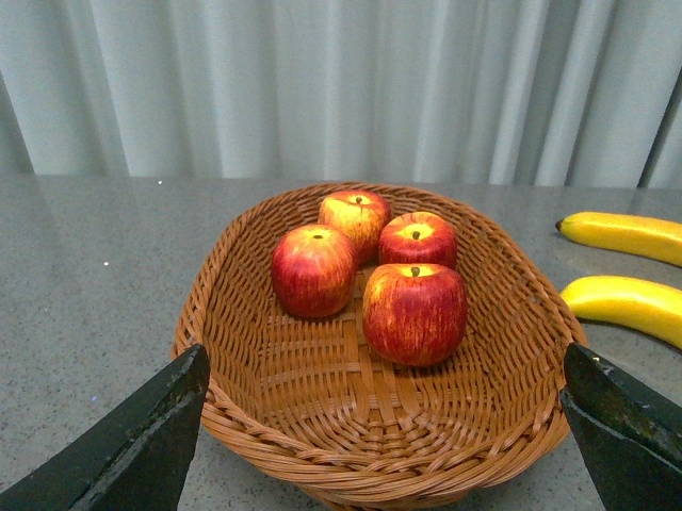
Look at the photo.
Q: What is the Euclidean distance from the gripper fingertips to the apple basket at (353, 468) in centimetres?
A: 9.0 cm
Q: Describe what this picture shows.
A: A wicker basket holding four apples sits on a grey speckled surface between two dark gripper fingers, with two bananas to its right and a pale grey curtain behind.
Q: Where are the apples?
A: The apples are in the wicker basket.
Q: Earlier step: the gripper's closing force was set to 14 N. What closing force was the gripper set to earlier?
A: The gripper's closing force was set to 14 N.
